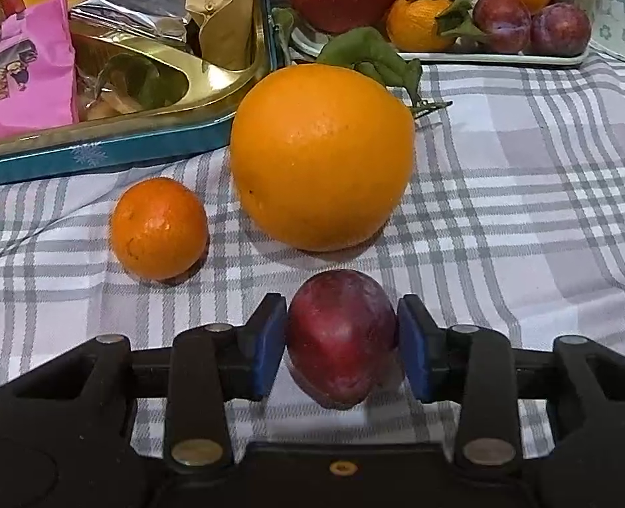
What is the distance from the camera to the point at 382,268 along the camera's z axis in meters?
0.197

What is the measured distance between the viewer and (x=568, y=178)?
0.218 m

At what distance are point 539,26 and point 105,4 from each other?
24.1cm

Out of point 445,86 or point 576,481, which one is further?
point 445,86

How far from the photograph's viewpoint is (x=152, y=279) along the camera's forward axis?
18.8 cm

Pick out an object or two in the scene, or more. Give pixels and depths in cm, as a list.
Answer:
- plum (342,342): 13.8 cm
- tray (475,58): 24.6 cm

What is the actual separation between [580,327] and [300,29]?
0.211m

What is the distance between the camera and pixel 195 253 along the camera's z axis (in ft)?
0.619

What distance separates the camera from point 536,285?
190 millimetres

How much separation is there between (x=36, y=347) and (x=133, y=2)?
17.3cm

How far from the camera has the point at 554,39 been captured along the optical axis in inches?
9.47

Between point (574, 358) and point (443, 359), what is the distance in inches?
1.12

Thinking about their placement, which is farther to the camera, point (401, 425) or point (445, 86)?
point (445, 86)

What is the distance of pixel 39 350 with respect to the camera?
0.179 metres

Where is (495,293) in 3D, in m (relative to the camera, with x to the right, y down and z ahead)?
(0.073, 0.017, 0.189)

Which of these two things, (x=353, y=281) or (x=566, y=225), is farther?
(x=566, y=225)

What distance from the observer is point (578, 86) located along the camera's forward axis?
24.7 centimetres

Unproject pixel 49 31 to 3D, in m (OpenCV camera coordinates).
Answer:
(-0.136, -0.107, 0.206)
